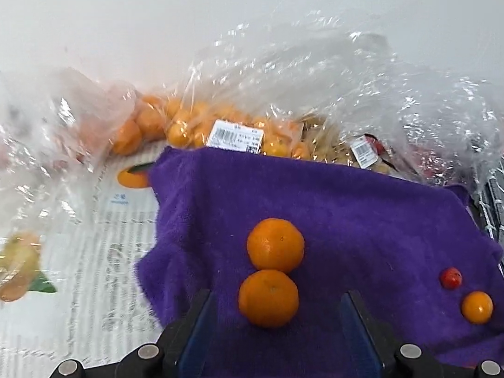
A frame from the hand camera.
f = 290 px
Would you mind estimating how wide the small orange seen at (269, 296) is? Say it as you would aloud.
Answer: forty millimetres
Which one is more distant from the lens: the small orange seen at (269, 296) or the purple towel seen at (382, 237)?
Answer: the purple towel
